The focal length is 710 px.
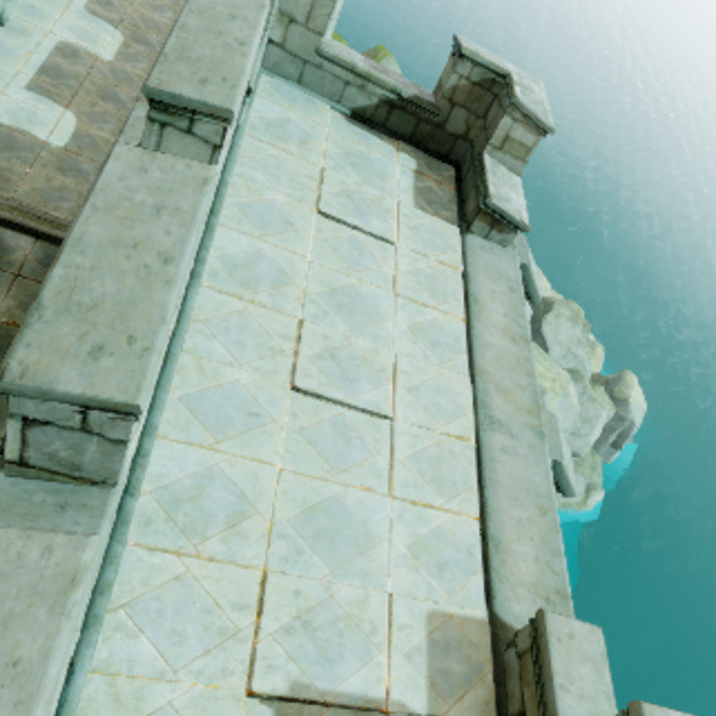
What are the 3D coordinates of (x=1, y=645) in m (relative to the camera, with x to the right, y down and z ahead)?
(-1.31, 1.10, 2.84)

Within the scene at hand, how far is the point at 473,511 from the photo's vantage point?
598cm

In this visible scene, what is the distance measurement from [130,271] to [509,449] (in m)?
3.68

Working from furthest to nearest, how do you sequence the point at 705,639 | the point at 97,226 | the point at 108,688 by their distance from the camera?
the point at 705,639 → the point at 97,226 → the point at 108,688

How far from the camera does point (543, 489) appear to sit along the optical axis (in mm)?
6399

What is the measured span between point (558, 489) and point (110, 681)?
473 centimetres

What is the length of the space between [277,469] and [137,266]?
1.83 metres

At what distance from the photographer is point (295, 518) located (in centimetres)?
531

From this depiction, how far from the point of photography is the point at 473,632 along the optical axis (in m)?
5.12

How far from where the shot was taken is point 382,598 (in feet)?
16.6

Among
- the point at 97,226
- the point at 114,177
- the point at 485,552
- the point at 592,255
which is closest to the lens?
the point at 97,226

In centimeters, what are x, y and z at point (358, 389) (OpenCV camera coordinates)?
(4, 30, 645)

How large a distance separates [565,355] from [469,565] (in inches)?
1184

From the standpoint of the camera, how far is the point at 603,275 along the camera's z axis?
232 feet

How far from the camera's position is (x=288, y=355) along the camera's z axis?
6.45 meters

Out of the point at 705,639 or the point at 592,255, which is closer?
the point at 705,639

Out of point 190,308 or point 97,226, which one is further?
point 190,308

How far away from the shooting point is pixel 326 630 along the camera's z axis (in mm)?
4746

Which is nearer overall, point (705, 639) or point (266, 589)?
point (266, 589)

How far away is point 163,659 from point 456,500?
2.66 m

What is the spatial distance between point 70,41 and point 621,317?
59848 mm

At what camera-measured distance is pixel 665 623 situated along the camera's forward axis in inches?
1714

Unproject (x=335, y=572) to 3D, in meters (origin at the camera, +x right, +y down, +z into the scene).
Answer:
(-0.14, 1.56, 5.11)
